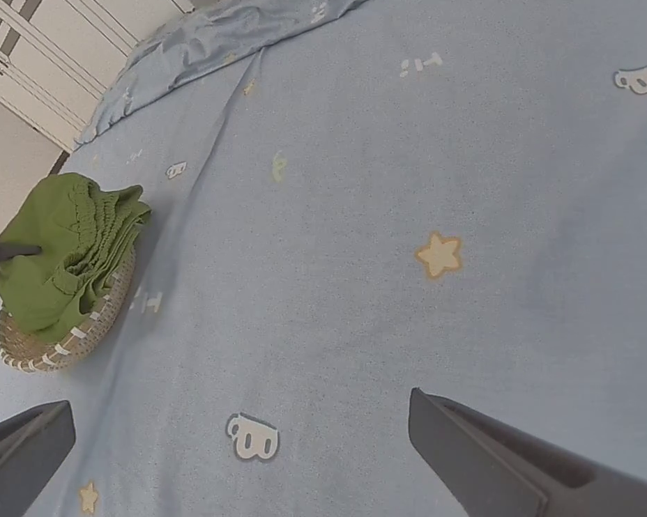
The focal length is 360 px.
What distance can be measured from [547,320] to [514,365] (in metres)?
0.035

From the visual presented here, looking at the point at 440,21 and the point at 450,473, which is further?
the point at 440,21

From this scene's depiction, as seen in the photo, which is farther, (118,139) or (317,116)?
(118,139)

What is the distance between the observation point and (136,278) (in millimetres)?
449

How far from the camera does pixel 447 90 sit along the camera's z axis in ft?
1.149

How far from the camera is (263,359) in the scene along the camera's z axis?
0.304 m

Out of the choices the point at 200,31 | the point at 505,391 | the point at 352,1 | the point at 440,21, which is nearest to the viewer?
the point at 505,391

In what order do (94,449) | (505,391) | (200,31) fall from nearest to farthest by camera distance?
(505,391), (94,449), (200,31)

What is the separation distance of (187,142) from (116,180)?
0.230 m

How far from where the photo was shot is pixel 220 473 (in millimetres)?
265

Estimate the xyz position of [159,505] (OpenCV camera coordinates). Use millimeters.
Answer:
(-134, 227, 269)

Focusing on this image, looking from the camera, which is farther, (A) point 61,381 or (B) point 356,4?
(B) point 356,4

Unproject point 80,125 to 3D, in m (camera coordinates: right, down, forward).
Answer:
(-1.411, -0.793, 1.725)

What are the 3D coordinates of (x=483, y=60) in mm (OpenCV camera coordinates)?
(176, -198, 344)

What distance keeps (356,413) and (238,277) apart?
0.184m

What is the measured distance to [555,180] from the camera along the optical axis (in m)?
0.257

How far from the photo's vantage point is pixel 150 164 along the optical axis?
62.3cm

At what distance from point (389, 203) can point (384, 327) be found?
111mm

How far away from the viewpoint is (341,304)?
297mm

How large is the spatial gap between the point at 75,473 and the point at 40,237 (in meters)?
0.333

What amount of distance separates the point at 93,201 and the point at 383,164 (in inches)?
14.15

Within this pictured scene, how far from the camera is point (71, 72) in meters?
1.353

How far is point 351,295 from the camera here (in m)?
0.297
